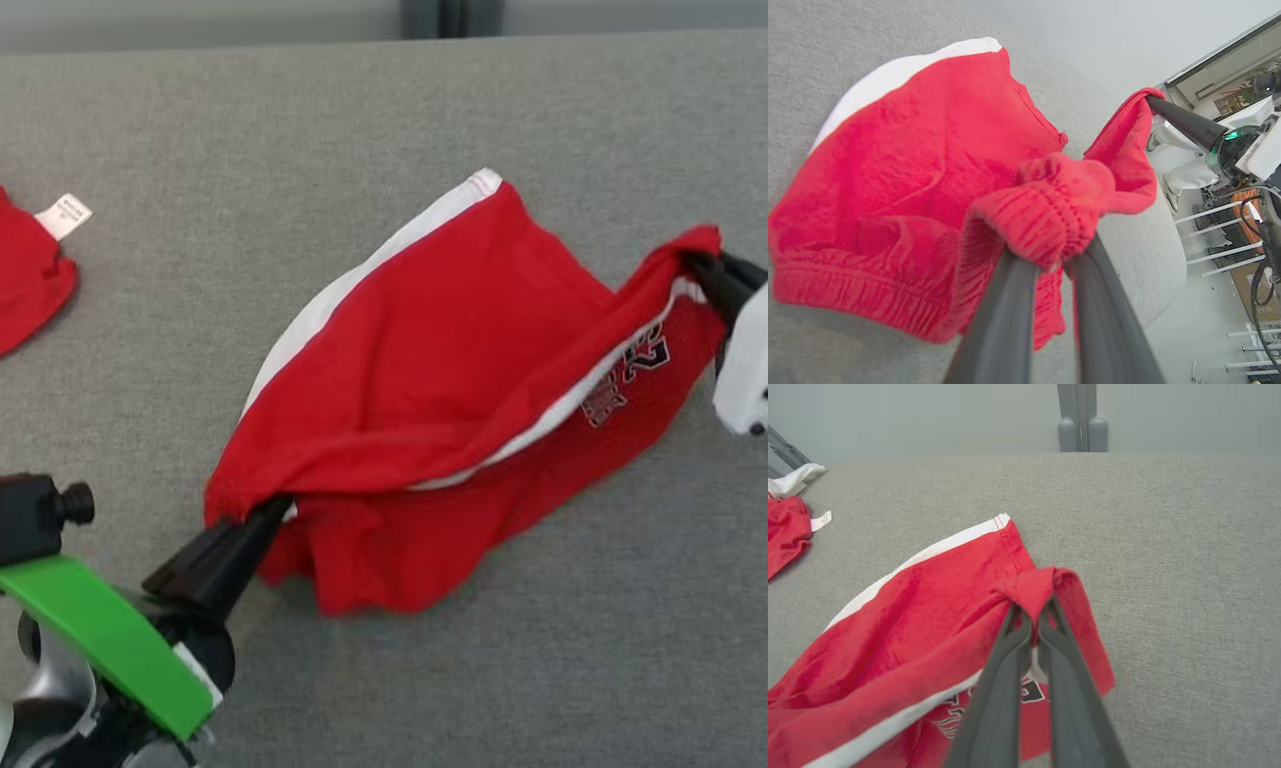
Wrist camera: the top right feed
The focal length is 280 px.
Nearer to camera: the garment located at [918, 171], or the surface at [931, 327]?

the surface at [931, 327]

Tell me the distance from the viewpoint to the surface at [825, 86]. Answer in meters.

0.184 m

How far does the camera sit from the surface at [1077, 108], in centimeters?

48.5 cm

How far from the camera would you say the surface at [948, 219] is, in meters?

0.210 m

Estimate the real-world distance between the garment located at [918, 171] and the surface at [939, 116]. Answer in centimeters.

5.8 cm

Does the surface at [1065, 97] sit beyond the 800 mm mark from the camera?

nope

